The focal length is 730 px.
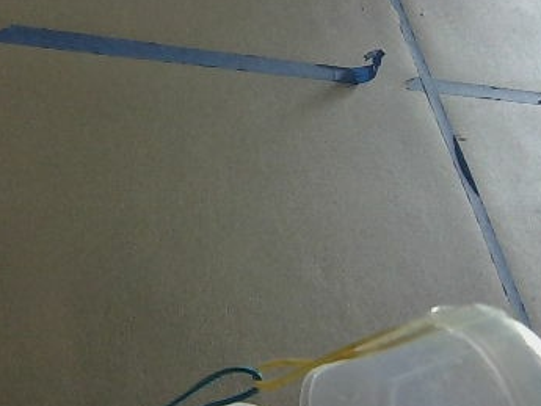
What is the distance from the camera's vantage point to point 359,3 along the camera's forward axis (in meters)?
0.453

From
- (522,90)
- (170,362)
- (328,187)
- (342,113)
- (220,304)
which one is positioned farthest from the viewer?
(522,90)

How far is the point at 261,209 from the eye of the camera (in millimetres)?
338

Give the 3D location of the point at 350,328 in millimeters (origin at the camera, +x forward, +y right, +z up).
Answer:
(338, 36, -57)

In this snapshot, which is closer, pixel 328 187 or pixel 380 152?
pixel 328 187

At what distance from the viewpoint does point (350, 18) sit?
0.441 m

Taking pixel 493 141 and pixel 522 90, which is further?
pixel 522 90

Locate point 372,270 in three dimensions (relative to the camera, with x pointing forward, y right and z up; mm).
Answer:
(361, 49, -32)

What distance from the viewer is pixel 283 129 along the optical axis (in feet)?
1.207

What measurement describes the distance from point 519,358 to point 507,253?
0.210 m

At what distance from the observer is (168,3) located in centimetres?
36.1

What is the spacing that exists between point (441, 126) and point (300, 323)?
18.1 centimetres

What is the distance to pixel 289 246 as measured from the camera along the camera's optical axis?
13.30 inches

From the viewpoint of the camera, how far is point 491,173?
17.79 inches

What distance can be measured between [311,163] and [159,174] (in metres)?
0.088

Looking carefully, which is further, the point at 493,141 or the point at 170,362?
the point at 493,141

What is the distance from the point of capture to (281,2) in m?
0.412

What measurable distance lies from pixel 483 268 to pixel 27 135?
253 millimetres

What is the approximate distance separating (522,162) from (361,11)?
0.142 metres

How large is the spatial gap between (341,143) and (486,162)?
4.56 inches

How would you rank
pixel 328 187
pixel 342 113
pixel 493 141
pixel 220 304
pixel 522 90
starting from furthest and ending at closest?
1. pixel 522 90
2. pixel 493 141
3. pixel 342 113
4. pixel 328 187
5. pixel 220 304

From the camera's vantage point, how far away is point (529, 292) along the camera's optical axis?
422 millimetres

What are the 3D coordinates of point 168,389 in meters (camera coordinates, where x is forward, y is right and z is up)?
(0.277, -0.038, -0.069)
